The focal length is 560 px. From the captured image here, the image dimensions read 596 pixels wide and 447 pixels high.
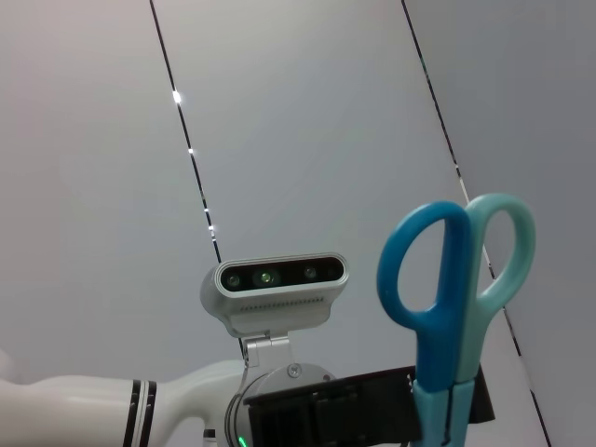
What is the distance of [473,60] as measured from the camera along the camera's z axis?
778mm

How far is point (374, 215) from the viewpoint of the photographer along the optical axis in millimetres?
864

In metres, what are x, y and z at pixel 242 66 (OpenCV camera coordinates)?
(-0.095, -0.244, 0.871)

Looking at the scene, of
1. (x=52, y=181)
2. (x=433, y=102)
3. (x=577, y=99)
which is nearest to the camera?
(x=577, y=99)

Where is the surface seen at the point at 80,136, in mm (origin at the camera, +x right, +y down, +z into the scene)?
(-319, -126, 812)

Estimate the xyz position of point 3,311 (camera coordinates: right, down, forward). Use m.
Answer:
(-0.401, 0.116, 0.759)

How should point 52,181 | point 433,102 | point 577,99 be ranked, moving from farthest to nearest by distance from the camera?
point 433,102
point 52,181
point 577,99

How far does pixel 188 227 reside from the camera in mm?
813

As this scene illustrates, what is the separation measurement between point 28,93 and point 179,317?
0.384 m

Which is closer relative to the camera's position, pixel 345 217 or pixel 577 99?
pixel 577 99

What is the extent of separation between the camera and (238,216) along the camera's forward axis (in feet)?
2.728

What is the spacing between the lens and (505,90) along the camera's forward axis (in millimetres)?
728

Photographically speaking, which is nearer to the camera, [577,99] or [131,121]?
[577,99]

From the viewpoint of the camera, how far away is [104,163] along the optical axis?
81.0cm

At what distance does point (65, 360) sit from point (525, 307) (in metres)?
0.640

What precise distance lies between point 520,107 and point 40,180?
0.647 m

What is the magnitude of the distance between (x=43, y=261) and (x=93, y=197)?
0.355 feet

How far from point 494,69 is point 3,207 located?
0.683 metres

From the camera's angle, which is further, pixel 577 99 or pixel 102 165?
pixel 102 165

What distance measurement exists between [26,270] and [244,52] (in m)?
0.446

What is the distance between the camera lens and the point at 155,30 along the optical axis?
2.810ft

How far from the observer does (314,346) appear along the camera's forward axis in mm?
821

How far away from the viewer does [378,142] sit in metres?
0.884
